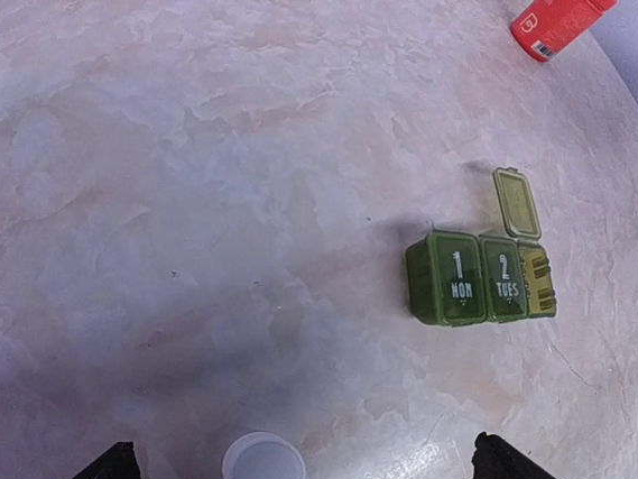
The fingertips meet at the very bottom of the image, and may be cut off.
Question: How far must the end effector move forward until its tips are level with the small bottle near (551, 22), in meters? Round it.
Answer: 0.27 m

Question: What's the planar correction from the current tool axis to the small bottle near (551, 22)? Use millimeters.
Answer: right 225 mm, then up 173 mm

